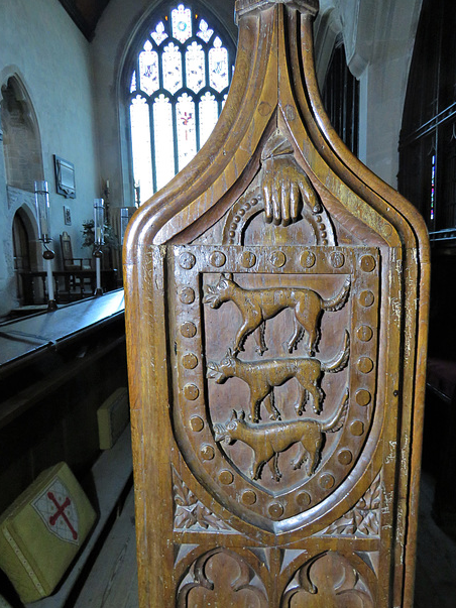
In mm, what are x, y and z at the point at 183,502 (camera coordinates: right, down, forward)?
(-70, 310, 611)

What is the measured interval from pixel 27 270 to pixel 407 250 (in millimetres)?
6369

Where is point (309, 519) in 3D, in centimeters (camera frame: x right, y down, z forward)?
(13, 33, 61)

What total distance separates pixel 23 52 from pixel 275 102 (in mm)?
6351

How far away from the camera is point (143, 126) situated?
7857 mm

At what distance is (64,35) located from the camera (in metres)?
6.40

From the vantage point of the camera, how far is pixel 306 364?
1.89 feet

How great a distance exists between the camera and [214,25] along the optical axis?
24.6 feet

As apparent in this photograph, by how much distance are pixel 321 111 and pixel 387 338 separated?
13.4 inches

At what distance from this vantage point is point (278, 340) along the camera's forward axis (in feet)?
1.93

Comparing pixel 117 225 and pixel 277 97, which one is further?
pixel 117 225

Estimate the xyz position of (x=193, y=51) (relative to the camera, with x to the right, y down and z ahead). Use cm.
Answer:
(-70, -507, 769)

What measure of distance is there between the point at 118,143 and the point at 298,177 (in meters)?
8.14

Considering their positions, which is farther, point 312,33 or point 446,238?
point 446,238

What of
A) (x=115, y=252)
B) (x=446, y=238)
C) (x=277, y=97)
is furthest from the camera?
(x=115, y=252)

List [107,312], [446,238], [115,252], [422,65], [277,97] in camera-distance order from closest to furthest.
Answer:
[277,97], [107,312], [446,238], [422,65], [115,252]

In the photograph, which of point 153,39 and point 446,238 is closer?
point 446,238

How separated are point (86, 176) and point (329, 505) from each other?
7.73 metres

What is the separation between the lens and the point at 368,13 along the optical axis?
8.64ft

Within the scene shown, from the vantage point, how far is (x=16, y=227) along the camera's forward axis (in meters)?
5.83

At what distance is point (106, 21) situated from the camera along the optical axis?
24.2ft

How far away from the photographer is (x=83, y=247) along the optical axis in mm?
7073

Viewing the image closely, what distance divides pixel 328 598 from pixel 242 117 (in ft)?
2.47
